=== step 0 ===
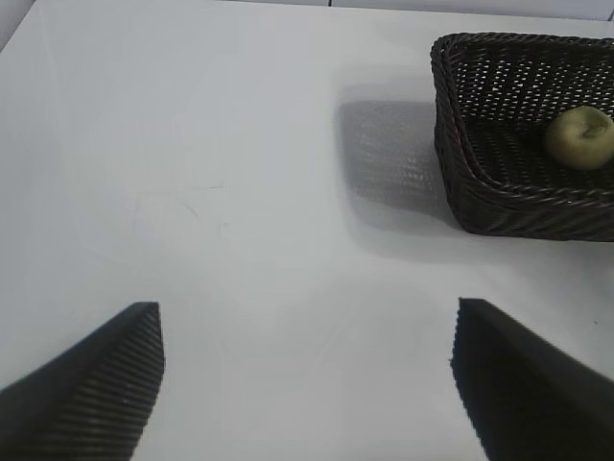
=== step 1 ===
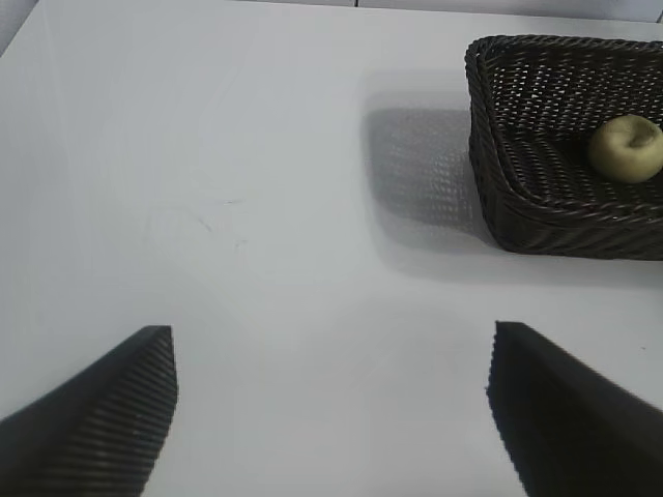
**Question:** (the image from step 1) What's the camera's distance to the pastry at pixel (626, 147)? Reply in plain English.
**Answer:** Somewhere near 0.467 metres.

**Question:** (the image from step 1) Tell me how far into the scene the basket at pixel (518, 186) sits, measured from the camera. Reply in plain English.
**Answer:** 0.366 metres, roughly.

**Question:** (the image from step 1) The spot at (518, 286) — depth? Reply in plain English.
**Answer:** Somewhere near 0.397 metres.

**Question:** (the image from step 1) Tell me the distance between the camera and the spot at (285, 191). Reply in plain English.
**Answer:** Roughly 0.441 metres.

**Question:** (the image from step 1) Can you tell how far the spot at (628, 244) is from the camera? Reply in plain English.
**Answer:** I'd say 0.394 metres.

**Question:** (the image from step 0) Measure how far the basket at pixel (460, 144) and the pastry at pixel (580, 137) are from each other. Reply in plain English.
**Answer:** Just about 0.164 metres.

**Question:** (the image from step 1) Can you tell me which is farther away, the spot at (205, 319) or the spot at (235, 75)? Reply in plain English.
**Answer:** The spot at (235, 75) is deeper.

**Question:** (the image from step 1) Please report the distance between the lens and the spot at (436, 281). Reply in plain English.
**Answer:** It's 0.396 metres away.

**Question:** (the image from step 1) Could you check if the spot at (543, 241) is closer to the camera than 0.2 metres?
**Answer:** nope

